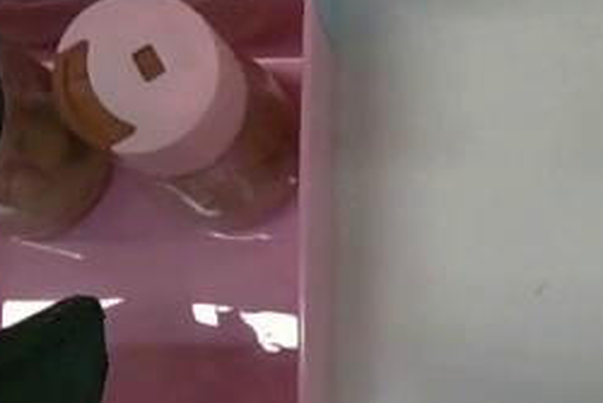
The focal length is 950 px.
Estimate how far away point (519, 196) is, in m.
0.362
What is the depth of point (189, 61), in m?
0.258
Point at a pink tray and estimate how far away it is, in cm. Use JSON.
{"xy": [220, 322], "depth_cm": 35.6}
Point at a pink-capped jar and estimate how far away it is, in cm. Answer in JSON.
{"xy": [150, 85], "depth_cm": 25.7}
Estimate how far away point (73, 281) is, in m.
0.360
